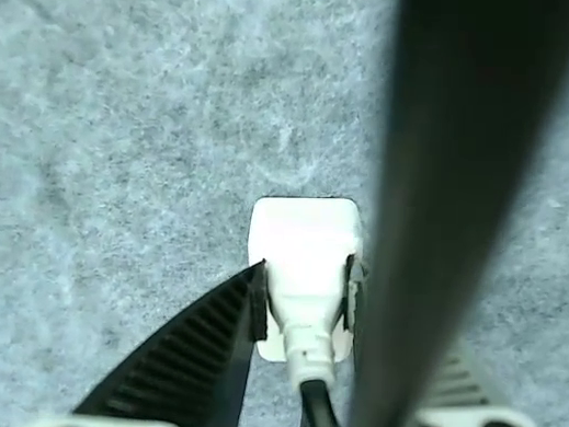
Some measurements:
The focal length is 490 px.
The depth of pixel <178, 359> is 0.095 meters.
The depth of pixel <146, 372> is 0.090 meters.
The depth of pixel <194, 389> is 0.091 meters.
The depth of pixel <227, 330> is 0.106 meters.
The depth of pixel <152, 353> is 0.094 meters.
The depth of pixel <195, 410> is 0.086 meters.
